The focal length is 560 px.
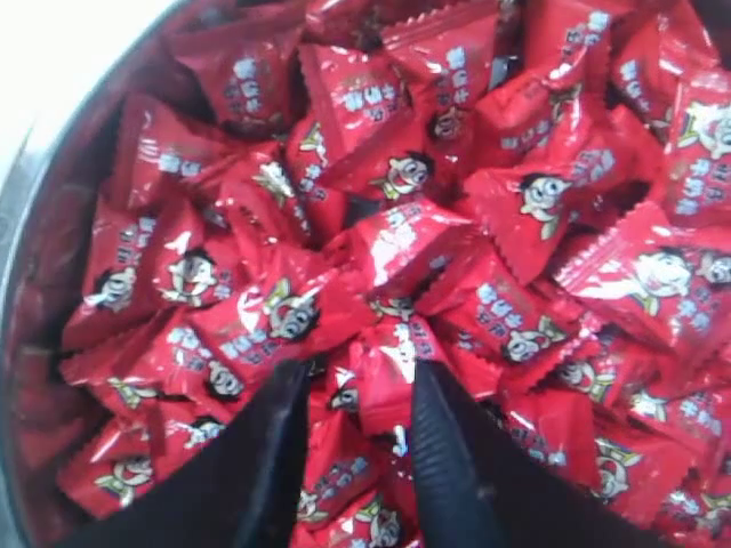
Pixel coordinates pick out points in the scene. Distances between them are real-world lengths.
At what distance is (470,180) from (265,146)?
0.177 ft

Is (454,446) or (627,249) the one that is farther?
(627,249)

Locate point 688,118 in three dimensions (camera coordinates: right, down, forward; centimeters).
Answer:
(7.6, -3.1, 13.4)

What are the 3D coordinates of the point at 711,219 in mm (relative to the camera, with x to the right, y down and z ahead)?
(84, -7, 137)

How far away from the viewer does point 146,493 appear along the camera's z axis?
70 mm

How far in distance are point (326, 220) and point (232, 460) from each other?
8.8 centimetres

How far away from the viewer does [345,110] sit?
0.458 ft

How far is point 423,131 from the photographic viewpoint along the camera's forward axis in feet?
0.46

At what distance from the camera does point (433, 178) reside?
141mm

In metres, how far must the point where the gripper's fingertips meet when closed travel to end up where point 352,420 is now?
0.03

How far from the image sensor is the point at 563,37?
14.2 centimetres

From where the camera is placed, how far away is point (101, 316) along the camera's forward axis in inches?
5.69

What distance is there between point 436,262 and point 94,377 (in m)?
0.09

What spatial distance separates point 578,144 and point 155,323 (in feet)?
0.38

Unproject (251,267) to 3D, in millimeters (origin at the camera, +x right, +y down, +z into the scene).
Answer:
(-29, 5, 144)

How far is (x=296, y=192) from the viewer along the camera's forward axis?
0.487 feet

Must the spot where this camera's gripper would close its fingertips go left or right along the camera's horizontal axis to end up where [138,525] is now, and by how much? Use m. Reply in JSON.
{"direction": "left", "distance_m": 0.024}

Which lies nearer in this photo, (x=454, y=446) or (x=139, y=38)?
(x=454, y=446)

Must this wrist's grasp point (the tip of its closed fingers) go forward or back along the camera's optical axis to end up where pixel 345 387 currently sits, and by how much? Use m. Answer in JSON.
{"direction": "forward", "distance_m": 0.029}

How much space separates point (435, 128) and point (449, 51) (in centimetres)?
2.1

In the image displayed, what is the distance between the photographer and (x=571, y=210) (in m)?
0.14

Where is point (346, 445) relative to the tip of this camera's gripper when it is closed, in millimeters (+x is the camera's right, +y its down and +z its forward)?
(-4, 19, 27)

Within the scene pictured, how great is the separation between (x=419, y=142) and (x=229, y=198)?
1.89 inches

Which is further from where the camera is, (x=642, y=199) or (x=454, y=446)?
(x=642, y=199)

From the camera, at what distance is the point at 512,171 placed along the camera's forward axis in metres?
0.13
